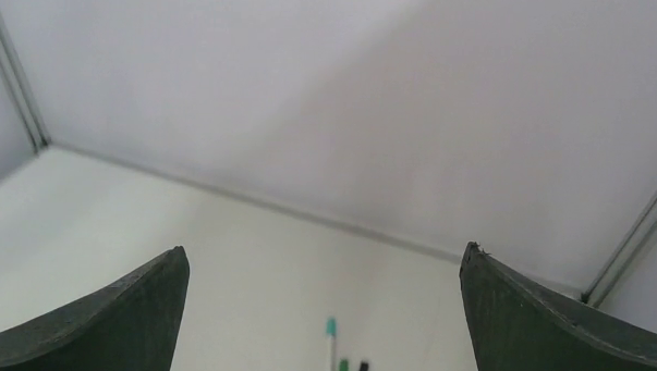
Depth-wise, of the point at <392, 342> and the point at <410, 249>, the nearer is the point at <392, 342>.
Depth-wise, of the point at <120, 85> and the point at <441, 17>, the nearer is the point at <441, 17>.
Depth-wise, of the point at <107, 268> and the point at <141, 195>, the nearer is the point at <107, 268>.
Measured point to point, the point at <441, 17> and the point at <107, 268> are 65.7cm apart.
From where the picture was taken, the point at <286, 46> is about 73.4cm away.
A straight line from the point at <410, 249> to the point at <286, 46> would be 41.8cm long.
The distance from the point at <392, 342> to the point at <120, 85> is 67.5cm.
